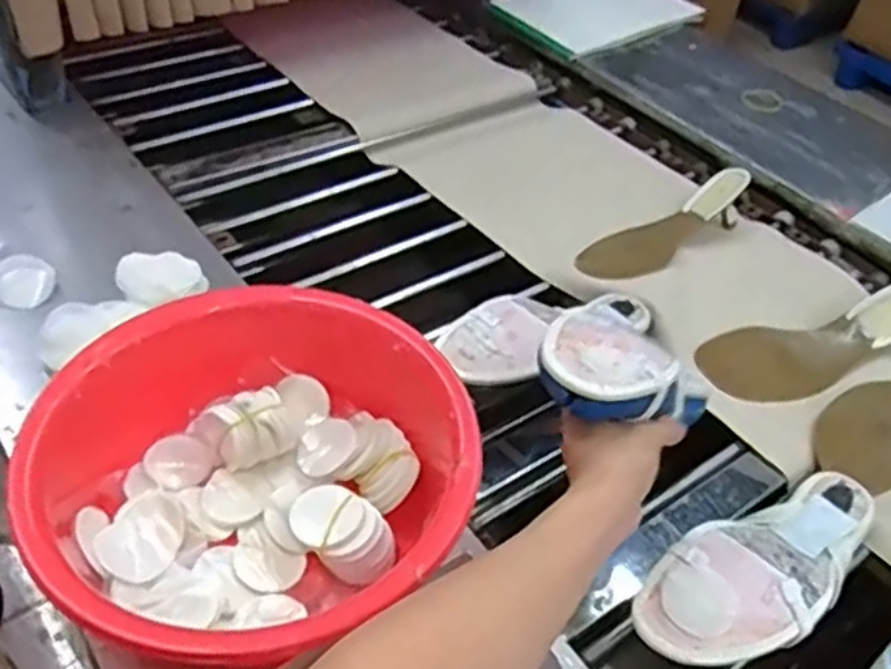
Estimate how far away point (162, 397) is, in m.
0.510
